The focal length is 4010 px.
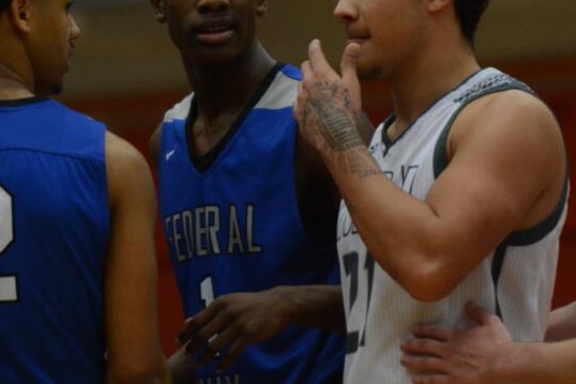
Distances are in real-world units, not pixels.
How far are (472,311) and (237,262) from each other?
1.50 metres

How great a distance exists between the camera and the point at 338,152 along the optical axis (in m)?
7.98

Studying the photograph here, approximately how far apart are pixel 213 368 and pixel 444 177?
1726mm

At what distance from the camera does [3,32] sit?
309 inches

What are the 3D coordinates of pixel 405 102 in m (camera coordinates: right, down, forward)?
(0.25, -0.19, 8.52)

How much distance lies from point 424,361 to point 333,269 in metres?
1.46

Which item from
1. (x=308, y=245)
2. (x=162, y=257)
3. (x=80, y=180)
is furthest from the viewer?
(x=162, y=257)

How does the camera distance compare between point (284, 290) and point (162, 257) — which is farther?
point (162, 257)

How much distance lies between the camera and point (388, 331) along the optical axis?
8.20 meters

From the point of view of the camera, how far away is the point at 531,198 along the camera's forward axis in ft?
25.9

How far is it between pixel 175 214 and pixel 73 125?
6.46 feet

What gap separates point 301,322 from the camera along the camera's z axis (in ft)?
28.8

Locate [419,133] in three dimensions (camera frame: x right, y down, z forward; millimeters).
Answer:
(272, -122, 8324)

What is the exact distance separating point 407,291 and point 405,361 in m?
0.16

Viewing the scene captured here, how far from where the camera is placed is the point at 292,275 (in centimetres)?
930

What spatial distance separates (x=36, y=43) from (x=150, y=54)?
70.4 feet

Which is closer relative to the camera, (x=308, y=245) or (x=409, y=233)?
(x=409, y=233)

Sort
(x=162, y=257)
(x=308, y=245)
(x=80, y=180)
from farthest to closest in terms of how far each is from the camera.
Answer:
(x=162, y=257) → (x=308, y=245) → (x=80, y=180)

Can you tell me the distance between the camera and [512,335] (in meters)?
8.11

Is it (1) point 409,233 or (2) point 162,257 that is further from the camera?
(2) point 162,257

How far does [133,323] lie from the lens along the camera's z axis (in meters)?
7.68

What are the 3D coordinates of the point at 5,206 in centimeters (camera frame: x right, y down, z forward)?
(-53, 3, 755)

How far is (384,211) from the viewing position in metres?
7.74
